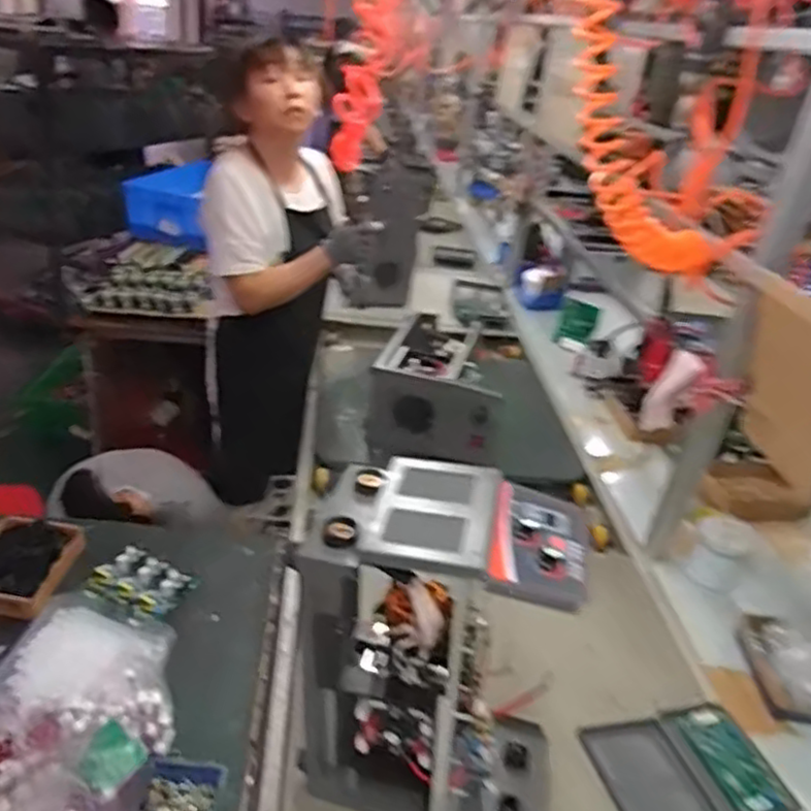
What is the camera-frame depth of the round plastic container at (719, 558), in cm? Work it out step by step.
Edge pixels: (733, 517), (703, 587)
Real size parallel to the image plane ≈ 13.3 cm
Size in pixels = √((733 − 703)² + (587 − 517)²) = 76 px
Focal length ≈ 720 px
Distance from the camera = focal length × real size / size in pixels = 720 × 13.3 / 76 = 126.0 cm
